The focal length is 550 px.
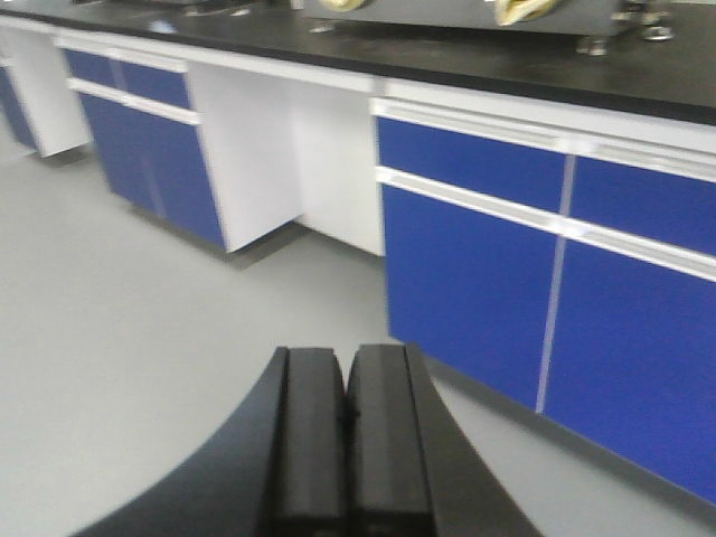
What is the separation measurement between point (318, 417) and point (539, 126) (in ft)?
2.725

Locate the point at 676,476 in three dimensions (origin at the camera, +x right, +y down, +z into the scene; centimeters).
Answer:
(56.9, 40.0, 95.2)

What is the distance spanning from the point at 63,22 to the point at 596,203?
1.709 m

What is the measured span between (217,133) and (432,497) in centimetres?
159.0

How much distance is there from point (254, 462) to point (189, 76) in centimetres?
151.4

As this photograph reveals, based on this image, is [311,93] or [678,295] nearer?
[678,295]

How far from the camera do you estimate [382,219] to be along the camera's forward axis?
1.188 meters

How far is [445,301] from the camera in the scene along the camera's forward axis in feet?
3.819

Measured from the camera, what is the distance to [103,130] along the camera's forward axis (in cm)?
199.3

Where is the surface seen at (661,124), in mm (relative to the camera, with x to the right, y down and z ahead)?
(402, -151, 707)

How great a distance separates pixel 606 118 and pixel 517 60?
21.8cm

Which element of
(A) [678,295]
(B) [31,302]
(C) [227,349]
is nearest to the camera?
(A) [678,295]

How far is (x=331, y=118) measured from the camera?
1.652 meters

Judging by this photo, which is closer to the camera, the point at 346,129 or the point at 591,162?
the point at 591,162

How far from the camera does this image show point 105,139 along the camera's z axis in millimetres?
2016

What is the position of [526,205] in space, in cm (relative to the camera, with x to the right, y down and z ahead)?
(30.1, -6.3, 92.0)

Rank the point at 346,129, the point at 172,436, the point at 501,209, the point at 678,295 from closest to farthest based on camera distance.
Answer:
the point at 678,295 < the point at 501,209 < the point at 172,436 < the point at 346,129

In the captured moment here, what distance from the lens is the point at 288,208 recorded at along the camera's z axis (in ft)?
6.206

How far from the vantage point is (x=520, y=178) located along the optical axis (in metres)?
0.905

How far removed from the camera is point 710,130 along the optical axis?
2.202 ft

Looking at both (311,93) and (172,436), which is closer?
(172,436)

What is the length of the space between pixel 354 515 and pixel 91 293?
1.872 metres

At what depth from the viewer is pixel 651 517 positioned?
100.9cm
